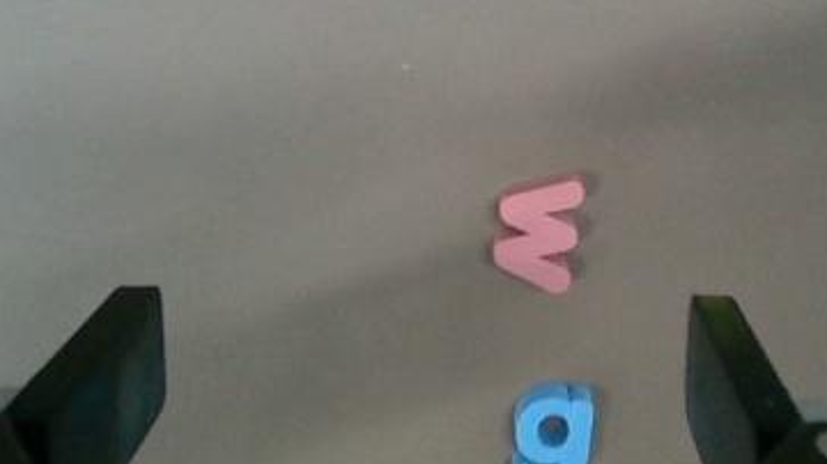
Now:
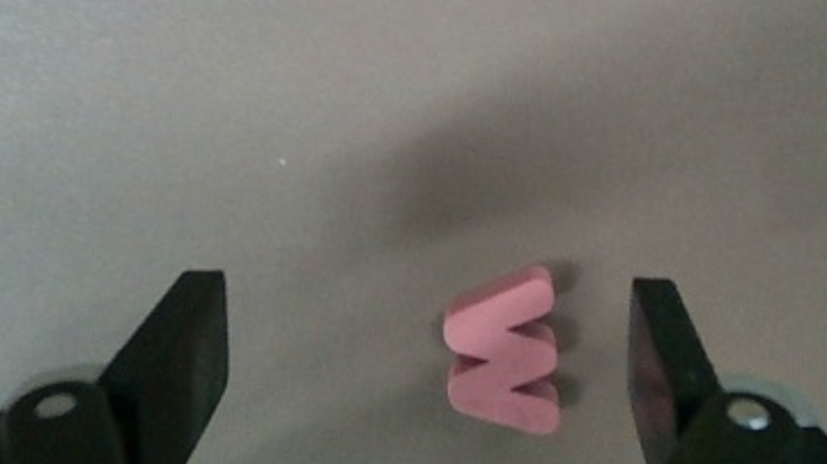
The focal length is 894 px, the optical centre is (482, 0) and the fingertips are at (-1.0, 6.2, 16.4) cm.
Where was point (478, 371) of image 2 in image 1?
[519, 240]
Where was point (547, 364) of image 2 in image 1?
[569, 242]
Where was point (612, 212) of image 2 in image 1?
[635, 144]
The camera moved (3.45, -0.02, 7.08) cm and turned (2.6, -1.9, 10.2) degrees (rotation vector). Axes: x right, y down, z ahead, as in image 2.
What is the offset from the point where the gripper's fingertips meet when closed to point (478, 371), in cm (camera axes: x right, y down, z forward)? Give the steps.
Match in image 1: (519, 240)
Lens distortion: small
Corrected for the turn = (519, 240) rotated by (-2.6, 1.9, -10.2) degrees = (596, 271)
Shift in x = 596 − 478 = 118 px
Pixels from centre = 596 − 482 = 114 px
Depth = (focal length × move right − pixels from centre × move ahead) ÷ shift = (894 × 3.45 − 114 × 7.08) ÷ 118 = (3084.3 − 807.12) ÷ 118 = 2277.18 ÷ 118 = 19.3 cm
Right of the camera = (x − centre x) × depth ÷ focal length = (478 − 482) × 19.3 ÷ 894 = -0.1 cm
Down from the camera = (y − centre y) × depth ÷ focal length = (371 − 0) × 19.3 ÷ 894 = 8.0 cm
Offset = (right, down, depth) − fingertips = (-0.1, 8.0, 19.3) − (-1.0, 6.2, 16.4) = (0.9, 1.8, 2.9) cm
Between the fingers? no
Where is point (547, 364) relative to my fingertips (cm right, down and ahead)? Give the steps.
Match in image 1: (569, 242)
Lens distortion: small
Corrected for the turn = (569, 242) rotated by (-2.6, 1.9, -10.2) degrees = (646, 265)
Shift in x = 646 − 547 = 99 px
Pixels from centre = 646 − 482 = 164 px
Depth = (focal length × move right − pixels from centre × move ahead) ÷ shift = (894 × 3.45 − 164 × 7.08) ÷ 99 = (3084.3 − 1161.12) ÷ 99 = 1923.18 ÷ 99 = 19.4 cm
Right of the camera = (x − centre x) × depth ÷ focal length = (547 − 482) × 19.4 ÷ 894 = 1.4 cm
Down from the camera = (y − centre y) × depth ÷ focal length = (364 − 0) × 19.4 ÷ 894 = 7.9 cm
Offset = (right, down, depth) − fingertips = (1.4, 7.9, 19.4) − (-1.0, 6.2, 16.4) = (2.4, 1.7, 3.0) cm
Between the fingers? no
